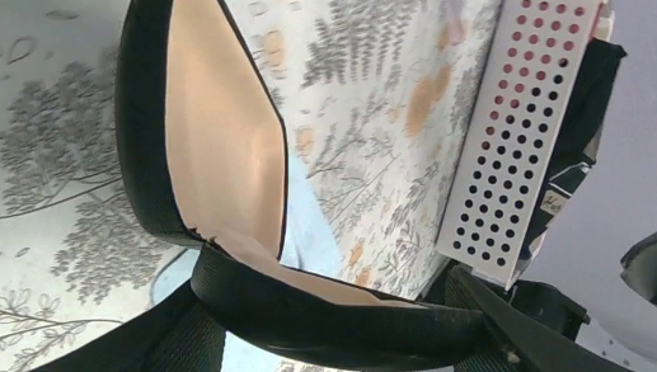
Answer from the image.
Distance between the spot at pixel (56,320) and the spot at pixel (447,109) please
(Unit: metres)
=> It comes to 0.360 m.
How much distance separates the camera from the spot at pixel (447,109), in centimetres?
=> The depth is 46.5 cm.
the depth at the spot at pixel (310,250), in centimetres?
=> 32.4 cm from the camera.
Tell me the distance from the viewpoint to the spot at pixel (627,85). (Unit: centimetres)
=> Its depth is about 71.4 cm.
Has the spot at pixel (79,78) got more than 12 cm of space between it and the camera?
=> Yes.
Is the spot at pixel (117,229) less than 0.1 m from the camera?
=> No.
